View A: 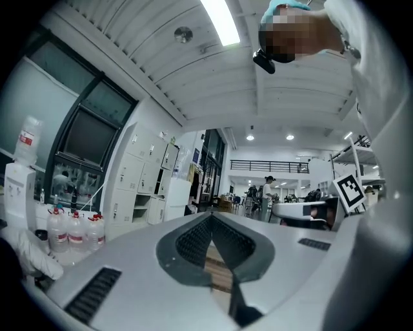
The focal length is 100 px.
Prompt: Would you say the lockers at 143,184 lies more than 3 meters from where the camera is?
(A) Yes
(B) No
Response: (B)

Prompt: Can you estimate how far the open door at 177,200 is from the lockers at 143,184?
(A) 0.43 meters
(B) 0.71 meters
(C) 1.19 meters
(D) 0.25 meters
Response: (B)

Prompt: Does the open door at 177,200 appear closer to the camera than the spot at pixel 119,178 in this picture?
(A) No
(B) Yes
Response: (A)

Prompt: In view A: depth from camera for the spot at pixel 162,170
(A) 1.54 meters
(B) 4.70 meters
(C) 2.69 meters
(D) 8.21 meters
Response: (A)

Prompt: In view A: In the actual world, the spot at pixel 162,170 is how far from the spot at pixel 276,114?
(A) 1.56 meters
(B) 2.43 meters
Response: (B)

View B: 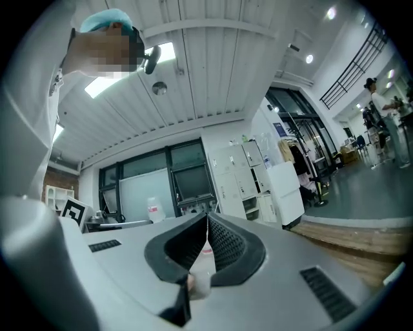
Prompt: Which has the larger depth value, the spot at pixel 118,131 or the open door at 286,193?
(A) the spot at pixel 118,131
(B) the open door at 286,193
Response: (A)

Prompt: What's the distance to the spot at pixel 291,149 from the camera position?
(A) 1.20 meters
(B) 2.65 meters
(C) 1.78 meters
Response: (C)

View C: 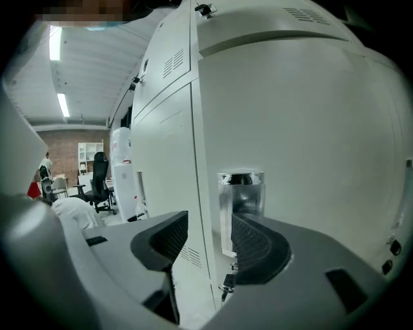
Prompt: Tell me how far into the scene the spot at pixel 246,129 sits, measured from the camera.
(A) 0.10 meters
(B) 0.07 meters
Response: (A)

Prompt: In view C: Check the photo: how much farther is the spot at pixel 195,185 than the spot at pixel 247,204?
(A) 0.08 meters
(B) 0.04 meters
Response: (B)

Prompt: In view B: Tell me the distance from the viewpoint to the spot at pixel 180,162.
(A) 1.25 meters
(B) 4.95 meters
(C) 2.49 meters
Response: (C)

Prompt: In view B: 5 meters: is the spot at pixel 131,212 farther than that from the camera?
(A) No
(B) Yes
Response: (A)

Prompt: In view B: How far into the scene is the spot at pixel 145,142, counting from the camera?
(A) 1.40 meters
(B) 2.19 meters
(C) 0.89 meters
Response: (B)

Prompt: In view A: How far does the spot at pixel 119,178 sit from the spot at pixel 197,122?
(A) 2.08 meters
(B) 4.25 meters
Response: (A)

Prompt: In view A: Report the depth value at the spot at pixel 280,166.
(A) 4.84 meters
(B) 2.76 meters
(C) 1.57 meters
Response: (A)

